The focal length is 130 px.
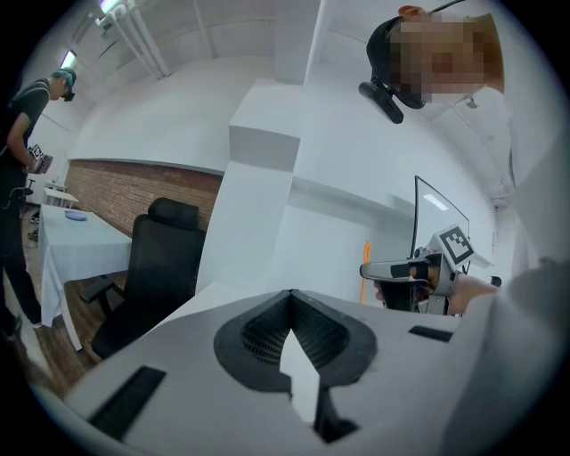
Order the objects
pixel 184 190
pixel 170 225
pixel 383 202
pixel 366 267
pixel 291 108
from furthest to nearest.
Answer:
1. pixel 184 190
2. pixel 383 202
3. pixel 170 225
4. pixel 291 108
5. pixel 366 267

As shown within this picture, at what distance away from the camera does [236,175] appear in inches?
29.00

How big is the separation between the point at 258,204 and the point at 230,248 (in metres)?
0.290

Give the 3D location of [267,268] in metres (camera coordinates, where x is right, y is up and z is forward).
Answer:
(-0.104, -0.227, 0.710)

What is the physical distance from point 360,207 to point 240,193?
0.857 meters

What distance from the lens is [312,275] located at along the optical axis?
89.7cm

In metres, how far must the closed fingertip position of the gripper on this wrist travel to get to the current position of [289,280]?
0.835

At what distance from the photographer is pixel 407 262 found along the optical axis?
164 millimetres

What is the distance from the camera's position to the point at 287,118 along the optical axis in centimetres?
61.9

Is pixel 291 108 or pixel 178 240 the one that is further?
pixel 178 240

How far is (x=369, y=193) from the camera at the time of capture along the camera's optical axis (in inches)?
31.81

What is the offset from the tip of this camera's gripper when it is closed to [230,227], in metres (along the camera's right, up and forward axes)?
(-0.322, 0.050, 0.604)

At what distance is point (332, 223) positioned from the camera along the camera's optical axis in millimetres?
931

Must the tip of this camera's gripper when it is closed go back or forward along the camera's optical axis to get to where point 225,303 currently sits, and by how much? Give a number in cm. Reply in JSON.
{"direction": "forward", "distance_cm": 39.4}

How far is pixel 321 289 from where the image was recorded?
35.26 inches

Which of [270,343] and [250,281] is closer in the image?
[270,343]

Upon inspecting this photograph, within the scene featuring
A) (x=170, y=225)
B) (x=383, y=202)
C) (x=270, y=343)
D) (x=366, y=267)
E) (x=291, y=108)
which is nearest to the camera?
(x=270, y=343)

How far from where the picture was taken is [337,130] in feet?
2.743

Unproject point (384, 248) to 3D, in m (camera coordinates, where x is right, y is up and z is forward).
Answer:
(0.795, -0.179, 0.949)

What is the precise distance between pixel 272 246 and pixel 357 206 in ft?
2.329

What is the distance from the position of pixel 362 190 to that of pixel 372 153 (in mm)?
352

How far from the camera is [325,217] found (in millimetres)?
930

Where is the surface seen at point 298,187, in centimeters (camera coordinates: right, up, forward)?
(8.6, 28.1, 92.9)

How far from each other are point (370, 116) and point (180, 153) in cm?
162.4

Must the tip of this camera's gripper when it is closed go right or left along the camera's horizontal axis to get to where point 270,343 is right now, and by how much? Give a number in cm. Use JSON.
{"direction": "left", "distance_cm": 1.9}

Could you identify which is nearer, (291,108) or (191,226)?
(291,108)

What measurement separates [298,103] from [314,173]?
446mm
